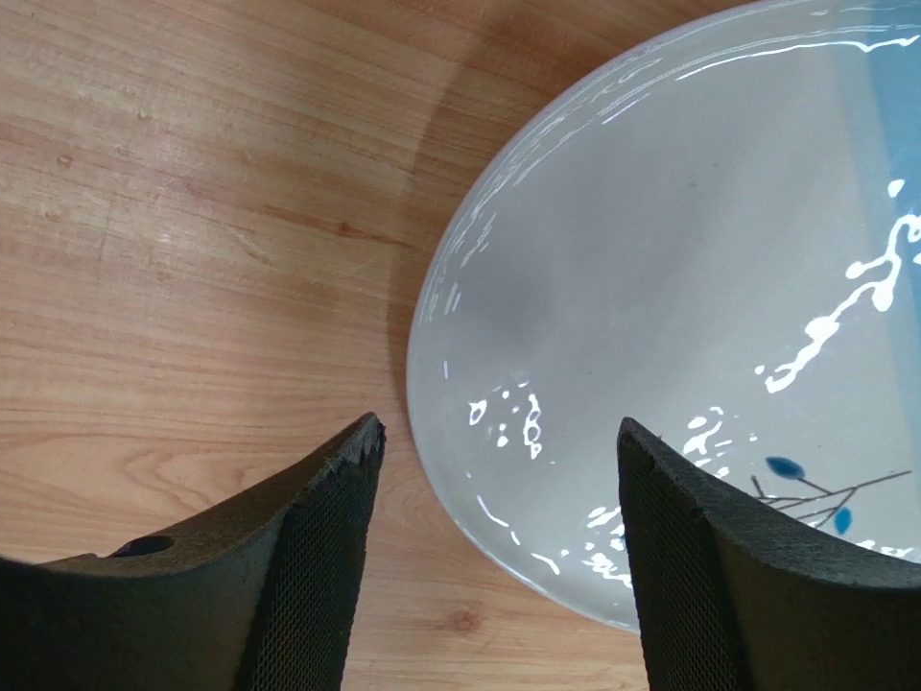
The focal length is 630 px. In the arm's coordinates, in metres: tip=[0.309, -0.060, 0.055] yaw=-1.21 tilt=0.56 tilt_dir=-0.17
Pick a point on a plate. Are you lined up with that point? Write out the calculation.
Plate: pixel (743, 289)
Where the gripper would land: (458, 366)
Gap right in the picture ≈ 0.088 m
Gap up in the picture ≈ 0.019 m
Picture right, in the arm's axes = (cos(yaw), sin(yaw)) = (cos(-1.21), sin(-1.21)) = (0.353, -0.936)
Picture up, in the arm's axes = (-sin(yaw), cos(yaw)) = (0.936, 0.353)
Move = gap right · picture right + gap up · picture up = 0.088 · (0.353, -0.936) + 0.019 · (0.936, 0.353) = (0.049, -0.076) m
Goal = tip + move = (0.309, -0.060) + (0.049, -0.076) = (0.358, -0.136) m
Distance to move = √(0.049² + (-0.076)²) = 0.090 m
Lined up (within 0.02 m)? 0.090 ≥ 0.02, so no
